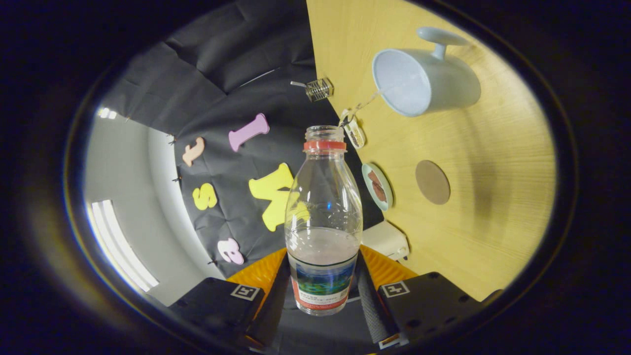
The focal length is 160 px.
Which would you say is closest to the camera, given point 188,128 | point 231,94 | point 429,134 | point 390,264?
point 390,264

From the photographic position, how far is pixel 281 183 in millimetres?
840

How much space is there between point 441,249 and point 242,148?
1.061 meters

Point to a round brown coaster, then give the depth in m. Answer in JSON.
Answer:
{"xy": [432, 182], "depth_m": 0.243}

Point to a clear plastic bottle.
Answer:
(323,217)

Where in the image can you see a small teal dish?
[377,186]

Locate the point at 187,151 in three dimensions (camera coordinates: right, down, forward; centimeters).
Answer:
(-112.2, -31.1, 99.3)

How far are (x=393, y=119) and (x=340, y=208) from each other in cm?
29.8

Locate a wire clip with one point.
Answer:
(318, 89)

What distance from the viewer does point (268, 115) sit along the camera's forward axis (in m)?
0.842

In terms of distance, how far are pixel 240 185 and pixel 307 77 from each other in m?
0.879

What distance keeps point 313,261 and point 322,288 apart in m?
0.033

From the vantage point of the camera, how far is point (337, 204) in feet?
0.328

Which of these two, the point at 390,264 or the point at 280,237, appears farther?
the point at 280,237

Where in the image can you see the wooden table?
(493, 222)

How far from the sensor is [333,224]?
0.100m

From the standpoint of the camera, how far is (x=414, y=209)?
355 mm

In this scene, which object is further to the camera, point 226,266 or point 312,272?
point 226,266

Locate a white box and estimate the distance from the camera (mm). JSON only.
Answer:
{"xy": [387, 240], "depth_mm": 483}

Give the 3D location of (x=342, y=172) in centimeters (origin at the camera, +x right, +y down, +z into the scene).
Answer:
(1.5, -0.9, 10.6)

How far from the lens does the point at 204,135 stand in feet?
3.088

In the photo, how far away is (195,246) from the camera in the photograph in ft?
4.596

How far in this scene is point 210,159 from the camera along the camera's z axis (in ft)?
3.078
